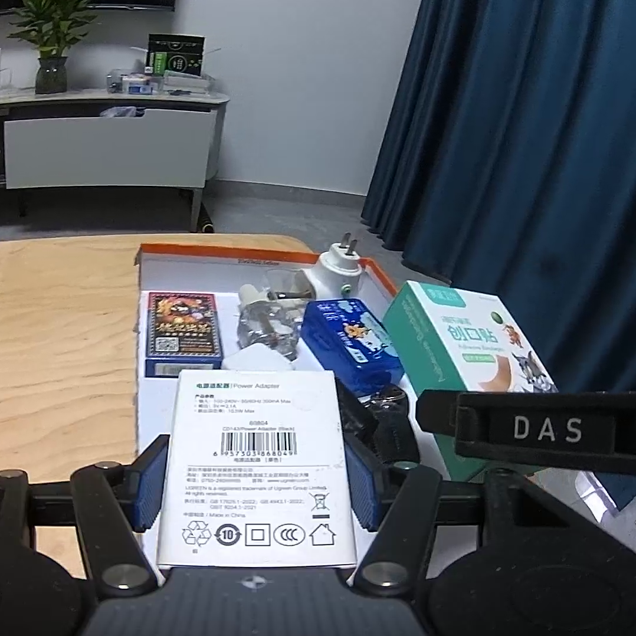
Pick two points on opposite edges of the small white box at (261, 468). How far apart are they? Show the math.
Physical size ≈ 5.5 cm
Edge pixels: (167, 469), (345, 468)
Size in pixels = sqrt((345 - 167)^2 + (469 - 468)^2) = 178 px
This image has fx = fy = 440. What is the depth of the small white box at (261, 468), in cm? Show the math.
Depth = focal length * physical size / size in pixels = 440 * 5.5 / 178 = 13.6 cm
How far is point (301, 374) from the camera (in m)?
0.157
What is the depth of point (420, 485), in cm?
9.3
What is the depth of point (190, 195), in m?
1.515
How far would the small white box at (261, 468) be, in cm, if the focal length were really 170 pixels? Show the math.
Depth = focal length * physical size / size in pixels = 170 * 5.5 / 178 = 5.3 cm
